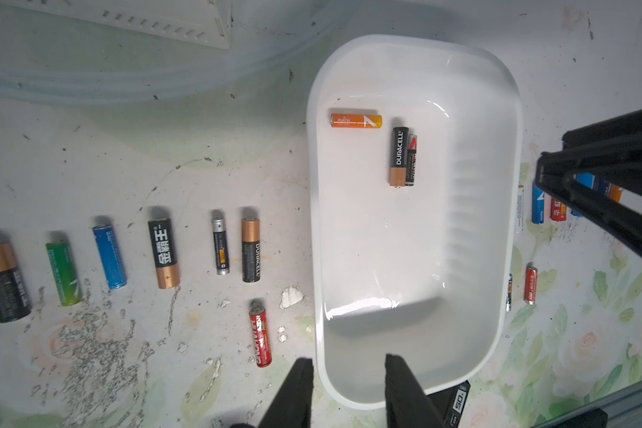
**If the end effector wanted to touch the orange battery at (345, 121), how should it shift along each of its own axes (inches)?**
0.1 inches to the left / 2.2 inches up / 6.2 inches forward.

**Is the red cylindrical battery at (258, 321) less than 4 inches from where the fingers end? Answer yes or no.**
No.

